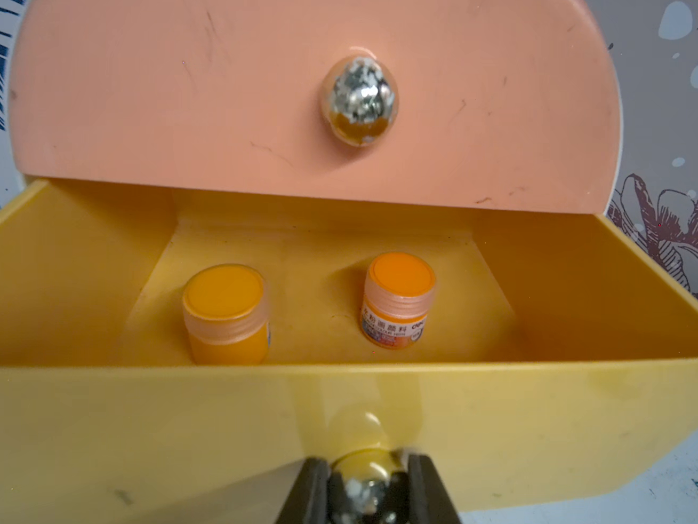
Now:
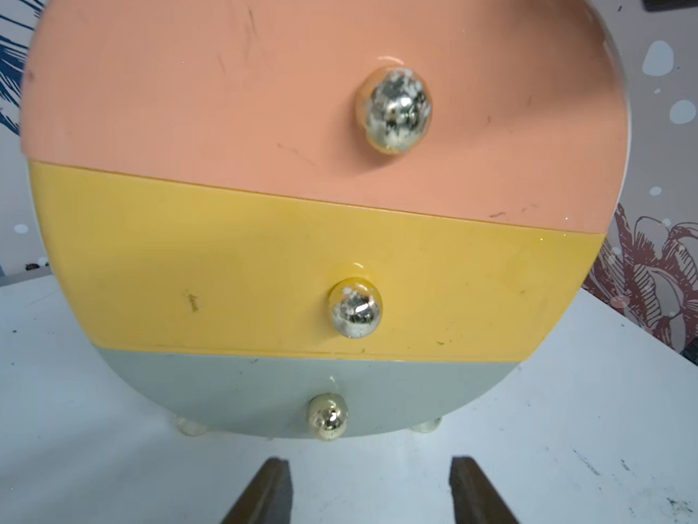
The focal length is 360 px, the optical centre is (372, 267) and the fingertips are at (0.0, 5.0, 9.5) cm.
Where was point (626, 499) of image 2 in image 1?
[646, 481]
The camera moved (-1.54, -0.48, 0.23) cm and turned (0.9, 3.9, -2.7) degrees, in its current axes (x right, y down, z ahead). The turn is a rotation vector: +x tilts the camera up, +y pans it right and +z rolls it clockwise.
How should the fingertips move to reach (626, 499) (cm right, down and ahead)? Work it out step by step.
In image 1: (646, 481)
Lens distortion: small
With the camera's turn undone = (646, 481) rotated by (-0.9, -3.9, 2.7) degrees = (602, 490)
Disparity in x = 602 - 626 = -24 px
Pixels from centre = 602 - 372 = 230 px
Depth = (focal length * move right - pixels from centre * move ahead) / disparity = (360 * (-1.54) - 230 * 0.23) / (-24) = (-554.4 - 52.9) / (-24) = -607.3 / (-24) = 25.3 cm
Right of the camera ≈ 18.0 cm
Down from the camera ≈ 15.3 cm
Offset = (right, down, depth) - fingertips = (18.0, 15.3, 25.3) - (0.0, 5.0, 9.5) = (18.0, 10.3, 15.8) cm
Between the fingers? no
